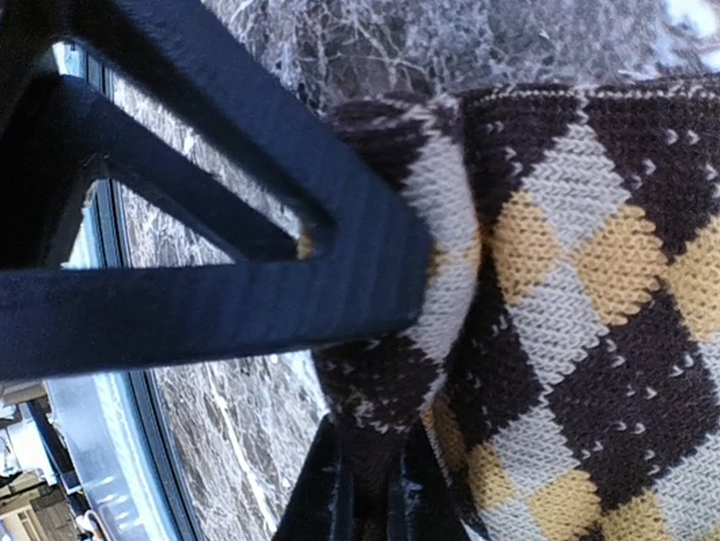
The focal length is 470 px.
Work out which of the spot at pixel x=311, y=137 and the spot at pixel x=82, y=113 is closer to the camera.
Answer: The spot at pixel x=311, y=137.
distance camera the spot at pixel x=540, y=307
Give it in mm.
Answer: 63 millimeters.
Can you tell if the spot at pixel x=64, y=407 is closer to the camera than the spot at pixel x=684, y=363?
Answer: No.
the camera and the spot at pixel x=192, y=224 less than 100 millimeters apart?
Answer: Yes.
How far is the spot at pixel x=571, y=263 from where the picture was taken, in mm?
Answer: 59 millimeters.
